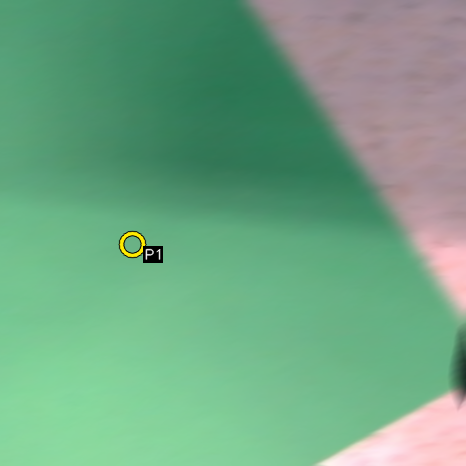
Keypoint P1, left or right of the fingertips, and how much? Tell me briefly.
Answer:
Something like 2.9 centimeters left.
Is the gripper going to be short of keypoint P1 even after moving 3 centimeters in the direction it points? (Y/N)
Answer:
Y
